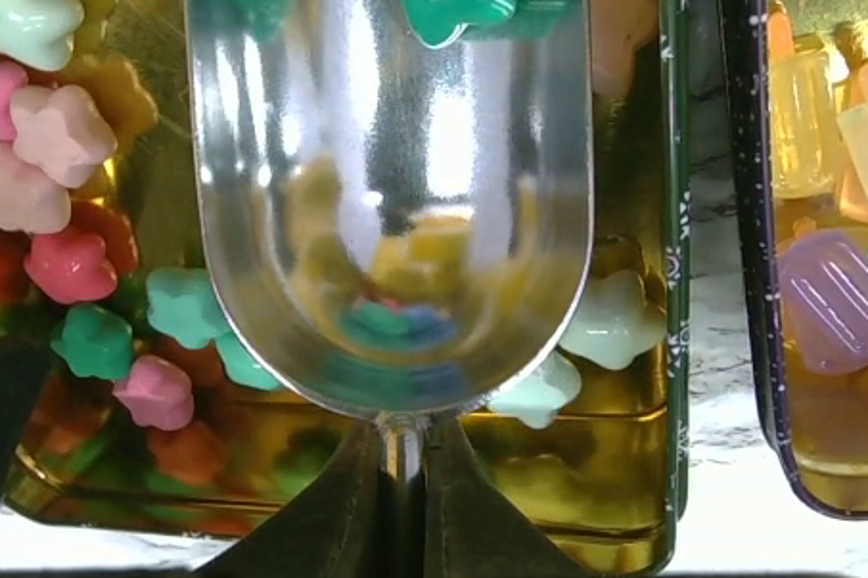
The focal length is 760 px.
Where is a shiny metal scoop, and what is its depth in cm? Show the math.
Position in the image: (397, 186)
Edge pixels: (194, 137), (588, 121)
Apparent size = √((588 - 194)² + (137 - 121)²) = 394 px
Real size ≈ 6.0 cm
Depth = focal length · real size / apparent size = 760 · 6.0 / 394 = 11.6 cm
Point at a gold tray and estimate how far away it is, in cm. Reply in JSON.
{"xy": [594, 475], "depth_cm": 17.4}
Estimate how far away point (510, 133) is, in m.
0.117
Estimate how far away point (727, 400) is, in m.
0.190
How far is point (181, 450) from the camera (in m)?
0.211
